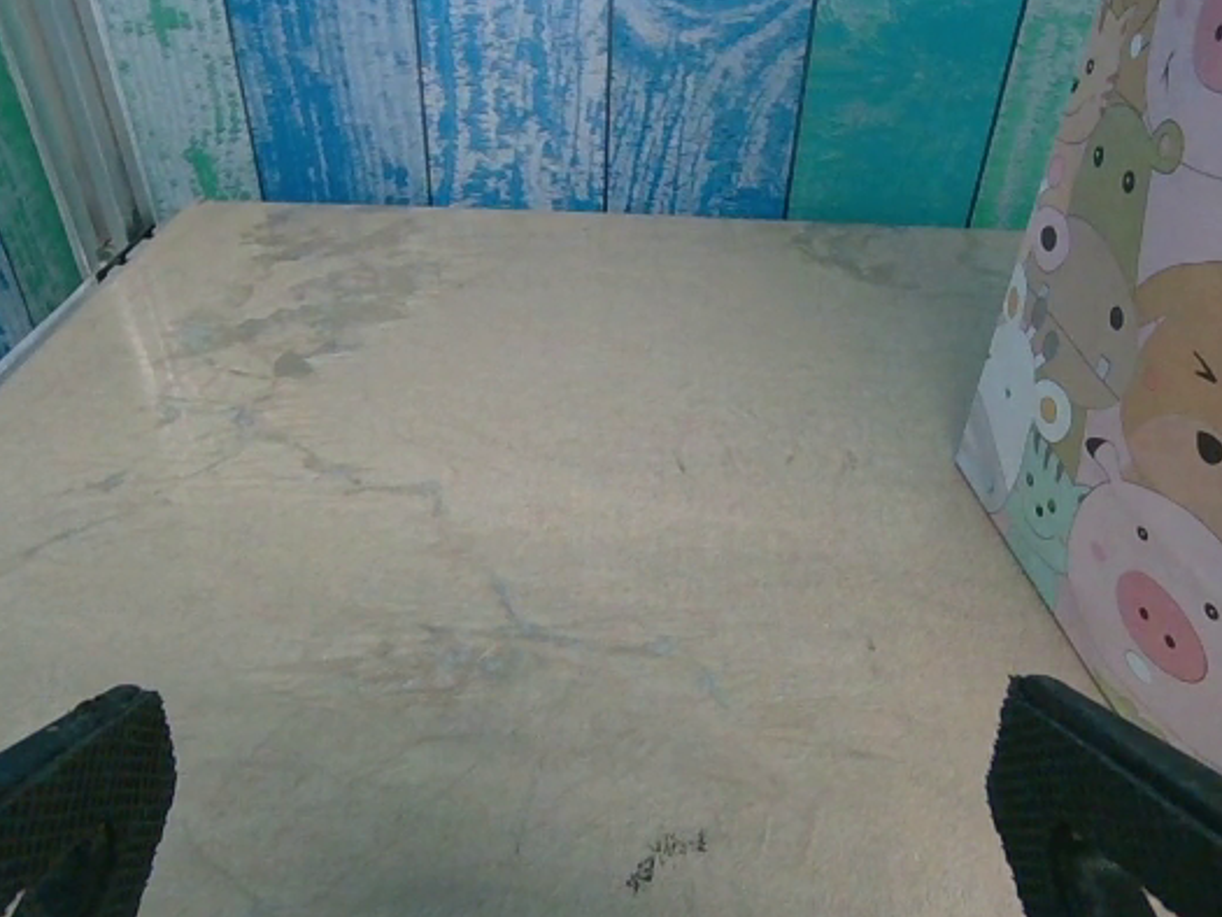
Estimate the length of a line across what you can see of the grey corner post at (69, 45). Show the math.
True span ≈ 4.3 cm
Edges: (15, 64), (99, 35)
Span in pixels = √((99 - 15)² + (64 - 35)²) = 89 px
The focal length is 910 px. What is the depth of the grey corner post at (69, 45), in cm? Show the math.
Distance from the camera = focal length × true span / span in pixels = 910 × 4.3 / 89 = 44.0 cm
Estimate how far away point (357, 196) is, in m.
0.496
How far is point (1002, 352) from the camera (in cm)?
27.4
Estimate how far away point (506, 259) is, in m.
0.428
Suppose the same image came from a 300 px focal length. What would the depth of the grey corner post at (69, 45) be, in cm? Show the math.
Distance from the camera = focal length × true span / span in pixels = 300 × 4.3 / 89 = 14.5 cm
